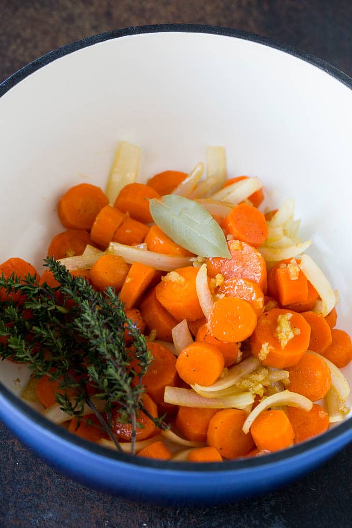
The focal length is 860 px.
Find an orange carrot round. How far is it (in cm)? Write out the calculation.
Position in the image: (280, 338)
Opposite edges: (261, 362), (299, 313)
Size in pixels = sqrt((299 - 261)^2 + (362 - 313)^2) = 62 px
True size ≈ 3.6 cm
Depth = focal length * true size / size in pixels = 860 * 3.6 / 62 = 49.9 cm
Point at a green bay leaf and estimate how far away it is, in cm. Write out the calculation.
Position in the image: (189, 226)
Opposite edges: (152, 199), (231, 255)
Size in pixels = sqrt((231 - 152)^2 + (255 - 199)^2) = 97 px
True size ≈ 6.1 cm
Depth = focal length * true size / size in pixels = 860 * 6.1 / 97 = 54.1 cm
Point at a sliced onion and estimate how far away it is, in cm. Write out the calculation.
Position in the image: (206, 402)
Opposite edges: (163, 396), (252, 402)
Size in pixels = sqrt((252 - 163)^2 + (402 - 396)^2) = 89 px
True size ≈ 5.1 cm
Depth = focal length * true size / size in pixels = 860 * 5.1 / 89 = 49.3 cm
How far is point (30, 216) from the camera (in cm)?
56.7
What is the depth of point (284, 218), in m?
0.583
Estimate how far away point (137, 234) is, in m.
0.569
